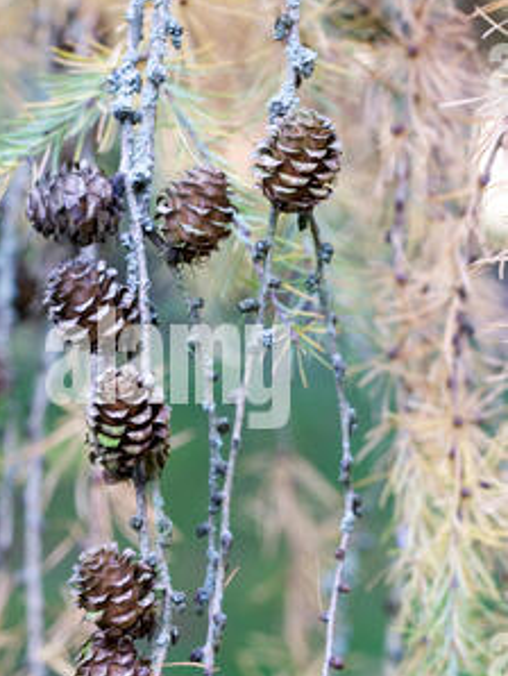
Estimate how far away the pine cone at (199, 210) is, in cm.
92.7
